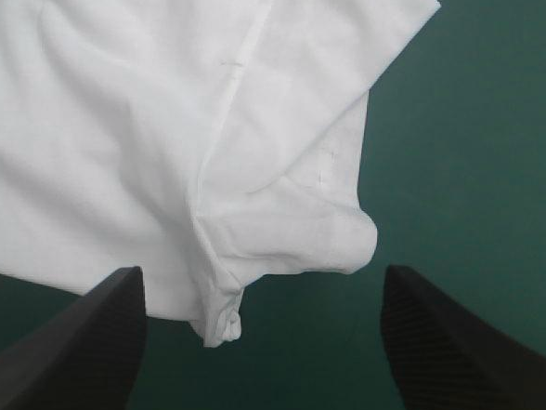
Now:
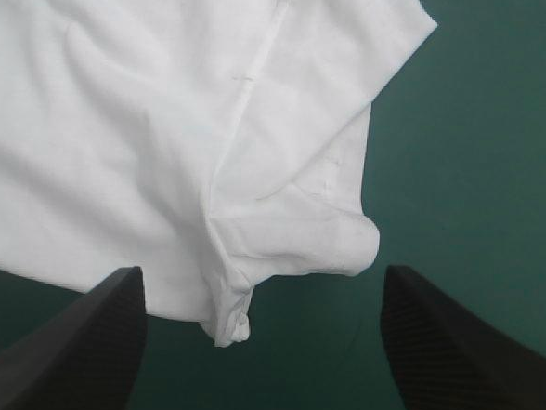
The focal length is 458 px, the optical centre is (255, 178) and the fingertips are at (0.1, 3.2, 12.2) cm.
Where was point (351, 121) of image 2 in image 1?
[348, 109]
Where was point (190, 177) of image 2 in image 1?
[176, 170]
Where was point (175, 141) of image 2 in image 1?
[160, 133]
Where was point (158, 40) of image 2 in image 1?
[140, 21]
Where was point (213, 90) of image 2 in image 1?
[199, 77]
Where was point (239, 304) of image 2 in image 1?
[229, 305]
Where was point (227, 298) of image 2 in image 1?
[216, 300]
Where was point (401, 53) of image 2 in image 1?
[401, 36]
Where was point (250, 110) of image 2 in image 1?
[239, 98]
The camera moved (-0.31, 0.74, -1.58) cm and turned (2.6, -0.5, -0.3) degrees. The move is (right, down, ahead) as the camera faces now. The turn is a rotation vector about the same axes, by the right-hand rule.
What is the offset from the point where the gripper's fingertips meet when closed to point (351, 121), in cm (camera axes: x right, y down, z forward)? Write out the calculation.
Match in image 1: (348, 109)
Lens distortion: small
Without the rotation = (348, 109) rotated by (-2.6, 0.5, 0.3) degrees = (352, 131)
Parallax in y = 131 - 121 = 10 px
Pixels from centre = 131 - 178 = -47 px
Depth = (focal length · move down - pixels from centre · move ahead) / parallax = (458 · 0.74 - (-47) · (-1.58)) / 10 = (338.92 - 74.26) / 10 = 264.66 / 10 = 26.5 cm
Right of the camera = (x - centre x) · depth / focal length = (351 - 255) · 26.5 / 458 = 5.6 cm
Down from the camera = (y - centre y) · depth / focal length = (121 - 178) · 26.5 / 458 = -3.3 cm
Offset = (right, down, depth) - fingertips = (5.6, -3.3, 26.5) - (0.1, 3.2, 12.2) = (5.5, -6.5, 14.3) cm
Between the fingers? no
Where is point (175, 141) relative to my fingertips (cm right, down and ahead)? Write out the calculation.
Match in image 1: (160, 133)
Lens distortion: small
Without the rotation = (160, 133) rotated by (-2.6, 0.5, 0.3) degrees = (165, 153)
Parallax in y = 153 - 141 = 12 px
Pixels from centre = 153 - 178 = -25 px
Depth = (focal length · move down - pixels from centre · move ahead) / parallax = (458 · 0.74 - (-25) · (-1.58)) / 12 = (338.92 - 39.5) / 12 = 299.42 / 12 = 25.0 cm
Right of the camera = (x - centre x) · depth / focal length = (175 - 255) · 25.0 / 458 = -4.4 cm
Down from the camera = (y - centre y) · depth / focal length = (141 - 178) · 25.0 / 458 = -2.0 cm
Offset = (right, down, depth) - fingertips = (-4.4, -2.0, 25.0) - (0.1, 3.2, 12.2) = (-4.5, -5.2, 12.8) cm
Between the fingers? no
